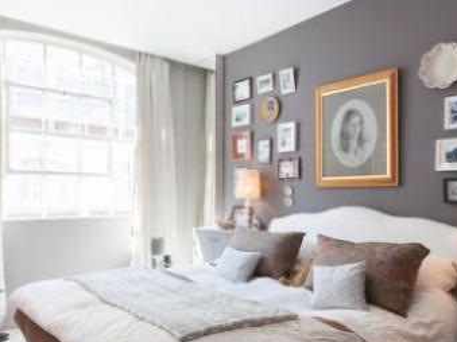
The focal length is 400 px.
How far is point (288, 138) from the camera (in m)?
3.840
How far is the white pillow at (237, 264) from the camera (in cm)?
299.2
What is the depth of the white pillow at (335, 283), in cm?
228.9
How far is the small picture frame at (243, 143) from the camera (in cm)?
431.2
